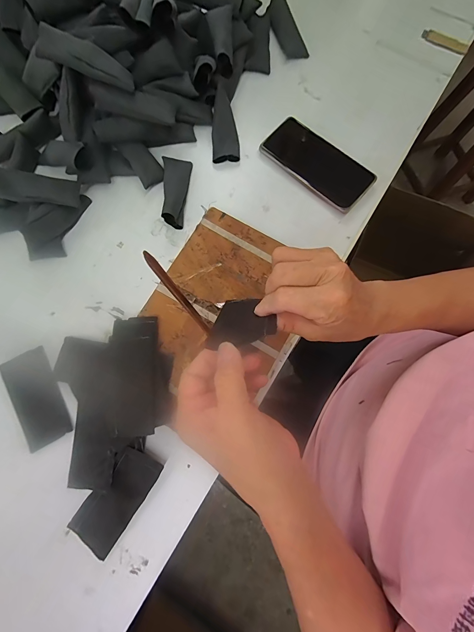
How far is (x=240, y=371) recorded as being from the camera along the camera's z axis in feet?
0.632

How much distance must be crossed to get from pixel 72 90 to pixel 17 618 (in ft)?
2.013

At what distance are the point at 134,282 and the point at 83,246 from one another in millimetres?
91

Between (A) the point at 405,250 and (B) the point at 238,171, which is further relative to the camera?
(A) the point at 405,250

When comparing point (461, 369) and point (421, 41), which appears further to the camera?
point (421, 41)

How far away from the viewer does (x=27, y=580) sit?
329mm

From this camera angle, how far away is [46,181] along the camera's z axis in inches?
15.00

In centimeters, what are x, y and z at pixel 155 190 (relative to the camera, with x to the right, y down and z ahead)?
(-11.6, -17.9, 42.3)

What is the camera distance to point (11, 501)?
1.177 ft

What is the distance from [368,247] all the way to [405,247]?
13.6 cm

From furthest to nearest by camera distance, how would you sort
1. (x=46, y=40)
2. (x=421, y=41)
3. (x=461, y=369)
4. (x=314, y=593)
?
1. (x=421, y=41)
2. (x=46, y=40)
3. (x=461, y=369)
4. (x=314, y=593)

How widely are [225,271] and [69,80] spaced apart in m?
0.301

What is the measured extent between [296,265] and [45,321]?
1.131 ft

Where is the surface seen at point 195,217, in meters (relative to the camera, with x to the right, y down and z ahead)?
(-0.060, -0.140, 0.422)

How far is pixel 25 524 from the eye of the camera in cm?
34.6

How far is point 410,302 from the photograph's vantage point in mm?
261

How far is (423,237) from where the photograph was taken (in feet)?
3.095

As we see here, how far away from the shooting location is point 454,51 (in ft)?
1.623

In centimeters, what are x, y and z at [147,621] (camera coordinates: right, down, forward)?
(-22.9, 78.1, 75.7)

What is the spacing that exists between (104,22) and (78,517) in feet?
1.974

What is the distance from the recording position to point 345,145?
1.420ft

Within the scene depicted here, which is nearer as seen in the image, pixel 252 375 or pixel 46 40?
pixel 252 375

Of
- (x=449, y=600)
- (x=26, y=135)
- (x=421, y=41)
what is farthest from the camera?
(x=421, y=41)
